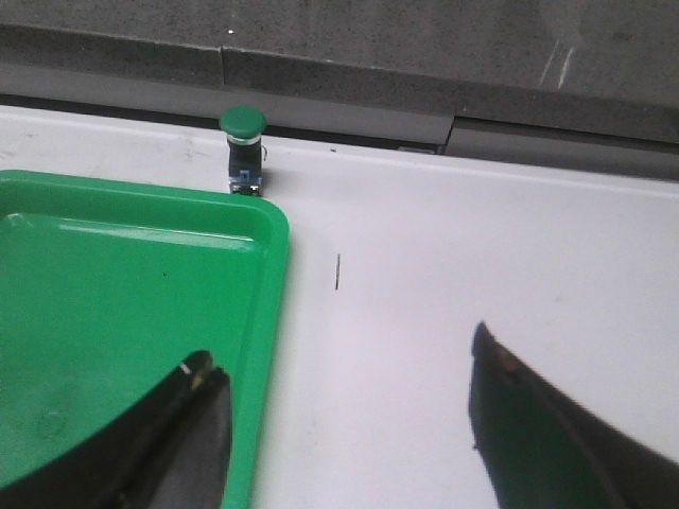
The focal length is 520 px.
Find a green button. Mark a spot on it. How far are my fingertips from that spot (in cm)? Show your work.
Where the fingertips would meet: at (349, 385), depth ≈ 11.7 cm
Green button: at (244, 122), depth ≈ 43.8 cm
Forward = object depth − fingertip depth = 43.8 − 11.7 = 32.1 cm
Right of the fingertips ≈ -8.0 cm
Down from the fingertips ≈ -13.2 cm
Straight-line distance = √(forward² + right² + down²) = √(32.1² + (-8.0)² + (-13.2)²) = 35.6 cm
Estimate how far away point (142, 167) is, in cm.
49.7
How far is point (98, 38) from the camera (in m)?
0.465
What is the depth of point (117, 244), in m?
0.432
